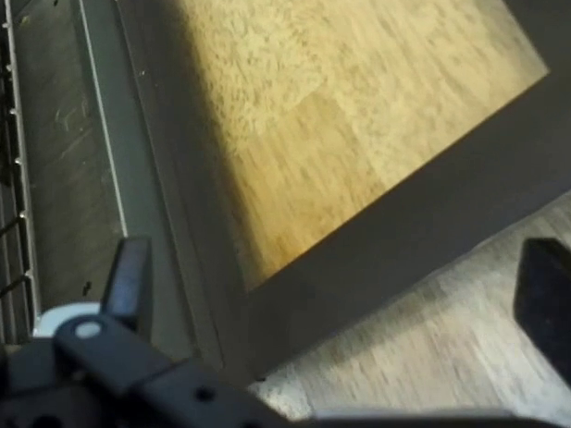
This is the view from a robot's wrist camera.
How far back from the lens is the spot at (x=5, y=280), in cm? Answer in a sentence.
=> The spot at (x=5, y=280) is at a depth of 24 centimetres.
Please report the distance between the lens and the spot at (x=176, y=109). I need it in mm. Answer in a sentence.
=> The spot at (x=176, y=109) appears at a camera distance of 300 millimetres.
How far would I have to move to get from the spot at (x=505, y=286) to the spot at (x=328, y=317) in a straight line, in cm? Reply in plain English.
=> Straight-line distance, the spot at (x=505, y=286) to the spot at (x=328, y=317): 6 centimetres.
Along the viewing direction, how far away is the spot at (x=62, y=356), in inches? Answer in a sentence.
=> The z-distance from the camera to the spot at (x=62, y=356) is 4 inches.
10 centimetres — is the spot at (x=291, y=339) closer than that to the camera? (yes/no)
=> no
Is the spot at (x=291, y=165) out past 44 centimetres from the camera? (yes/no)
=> no
